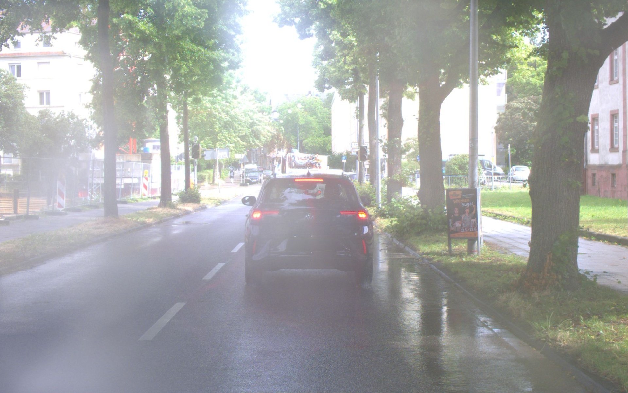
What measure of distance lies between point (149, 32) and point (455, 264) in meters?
25.8

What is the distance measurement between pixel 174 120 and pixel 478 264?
92.0 ft

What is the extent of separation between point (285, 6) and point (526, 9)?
1042 inches

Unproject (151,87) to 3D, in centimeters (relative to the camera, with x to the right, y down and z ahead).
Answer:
(-617, -401, 4317)

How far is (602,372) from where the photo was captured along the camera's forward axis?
820 cm

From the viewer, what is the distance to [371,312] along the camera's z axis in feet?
47.7

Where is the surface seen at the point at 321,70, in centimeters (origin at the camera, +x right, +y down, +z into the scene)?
(49, -650, 6036)

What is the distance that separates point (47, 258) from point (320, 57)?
38.9 metres

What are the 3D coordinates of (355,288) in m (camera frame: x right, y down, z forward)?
(0.57, 1.25, 14.68)

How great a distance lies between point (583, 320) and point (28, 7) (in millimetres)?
22395

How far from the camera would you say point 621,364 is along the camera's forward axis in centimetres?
849

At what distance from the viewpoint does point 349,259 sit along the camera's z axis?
14.7 metres

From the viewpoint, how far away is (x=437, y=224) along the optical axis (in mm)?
24921

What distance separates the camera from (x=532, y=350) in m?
10.1

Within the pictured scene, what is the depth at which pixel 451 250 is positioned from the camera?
2208cm

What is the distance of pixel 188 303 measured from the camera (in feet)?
47.6

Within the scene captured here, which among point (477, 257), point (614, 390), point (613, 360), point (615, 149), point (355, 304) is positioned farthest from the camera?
point (615, 149)

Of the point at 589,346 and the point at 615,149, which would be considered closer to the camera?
the point at 589,346

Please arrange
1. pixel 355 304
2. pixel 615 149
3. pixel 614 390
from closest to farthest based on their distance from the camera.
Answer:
pixel 614 390, pixel 355 304, pixel 615 149

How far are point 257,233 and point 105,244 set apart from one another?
482 inches

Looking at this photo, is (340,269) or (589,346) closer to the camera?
(589,346)

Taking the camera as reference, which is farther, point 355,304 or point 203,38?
point 203,38

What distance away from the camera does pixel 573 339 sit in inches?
393
